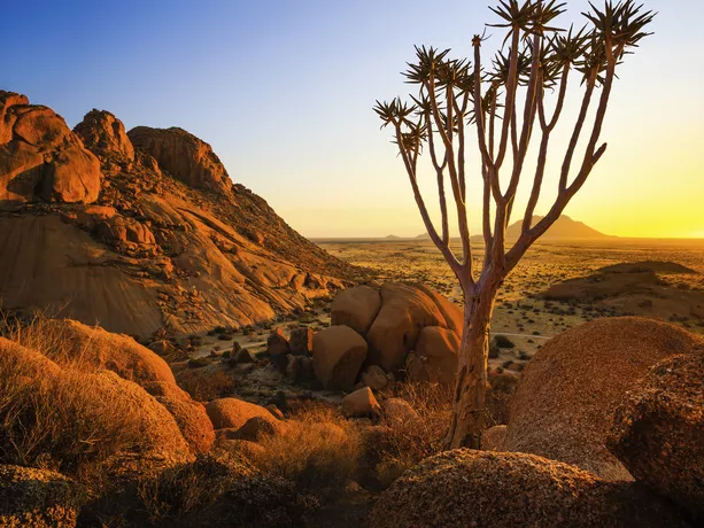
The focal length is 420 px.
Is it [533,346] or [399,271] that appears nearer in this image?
[533,346]

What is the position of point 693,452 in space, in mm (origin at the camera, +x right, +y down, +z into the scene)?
(1755, 972, 2107)

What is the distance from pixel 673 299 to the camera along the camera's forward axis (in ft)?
87.9

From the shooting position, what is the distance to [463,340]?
682 centimetres

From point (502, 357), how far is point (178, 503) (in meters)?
15.8

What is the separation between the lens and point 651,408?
7.52ft

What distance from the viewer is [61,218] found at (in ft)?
76.7

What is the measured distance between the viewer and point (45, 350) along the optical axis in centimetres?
585

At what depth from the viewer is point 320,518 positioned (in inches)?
184

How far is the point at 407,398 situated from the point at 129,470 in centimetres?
874

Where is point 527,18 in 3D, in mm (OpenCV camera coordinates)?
(2498, -3477, 5887)

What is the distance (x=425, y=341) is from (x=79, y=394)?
1103cm

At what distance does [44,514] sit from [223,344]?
16.7 m

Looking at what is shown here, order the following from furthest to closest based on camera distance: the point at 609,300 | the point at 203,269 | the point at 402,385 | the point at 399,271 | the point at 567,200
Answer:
the point at 399,271 > the point at 609,300 > the point at 203,269 > the point at 402,385 > the point at 567,200

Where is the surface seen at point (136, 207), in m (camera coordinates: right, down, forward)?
(-14.23, -3.74, 28.17)

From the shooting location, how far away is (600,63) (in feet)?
20.6

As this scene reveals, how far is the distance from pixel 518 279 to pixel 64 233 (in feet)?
145

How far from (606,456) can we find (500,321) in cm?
2100

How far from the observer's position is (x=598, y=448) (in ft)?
16.2

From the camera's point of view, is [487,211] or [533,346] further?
[533,346]

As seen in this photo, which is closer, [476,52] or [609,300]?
[476,52]

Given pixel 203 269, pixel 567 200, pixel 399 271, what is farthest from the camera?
pixel 399 271

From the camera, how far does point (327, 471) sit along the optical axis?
19.7 feet
